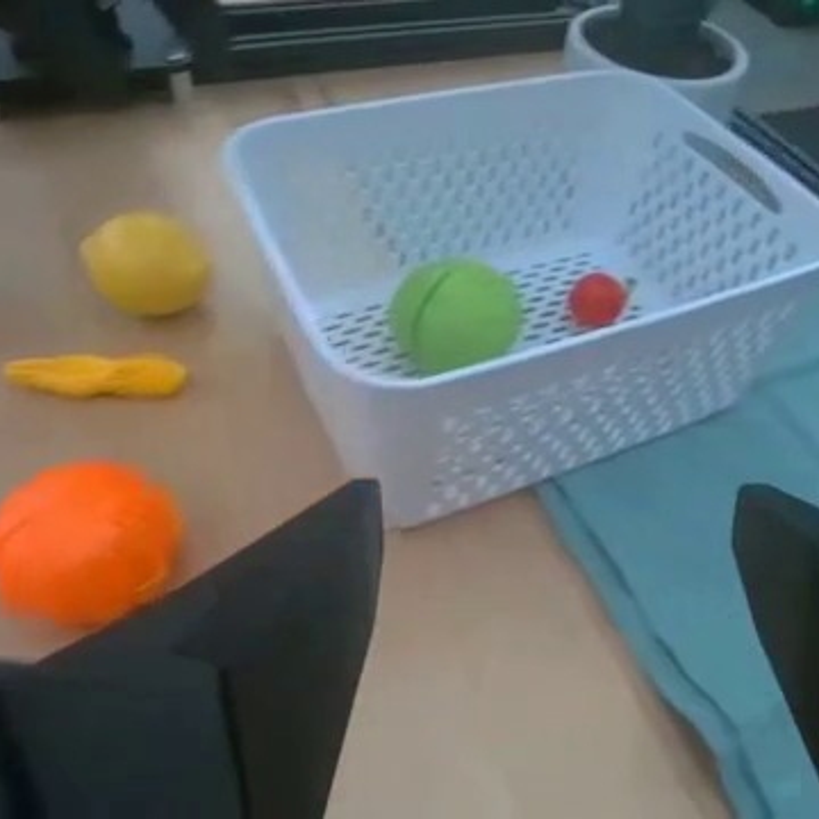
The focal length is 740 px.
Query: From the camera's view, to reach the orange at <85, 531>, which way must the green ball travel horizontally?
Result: Left
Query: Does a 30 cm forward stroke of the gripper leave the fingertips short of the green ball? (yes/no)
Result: No
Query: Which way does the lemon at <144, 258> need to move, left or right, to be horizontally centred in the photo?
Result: Right
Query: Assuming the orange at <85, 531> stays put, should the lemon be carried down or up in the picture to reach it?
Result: Down
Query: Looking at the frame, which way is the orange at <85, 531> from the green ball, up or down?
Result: Down
